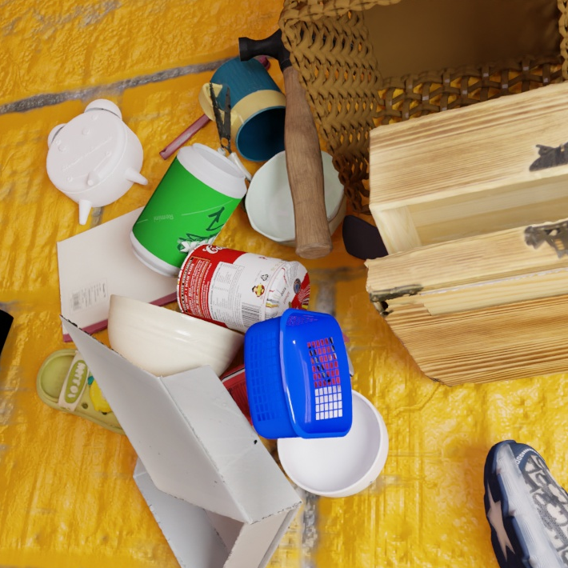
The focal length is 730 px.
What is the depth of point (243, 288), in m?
0.74
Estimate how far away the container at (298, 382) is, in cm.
67.0
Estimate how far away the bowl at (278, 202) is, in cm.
82.7
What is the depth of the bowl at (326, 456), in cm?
71.1
